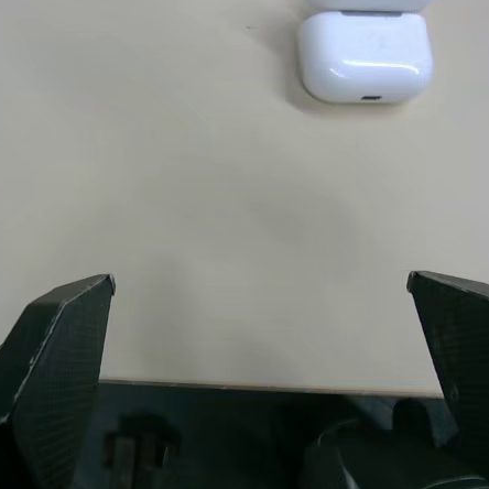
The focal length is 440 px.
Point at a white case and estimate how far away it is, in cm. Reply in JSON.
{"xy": [358, 57], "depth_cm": 16.1}
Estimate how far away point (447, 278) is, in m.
0.09
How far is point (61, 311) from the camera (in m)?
0.07
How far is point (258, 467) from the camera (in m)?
0.85
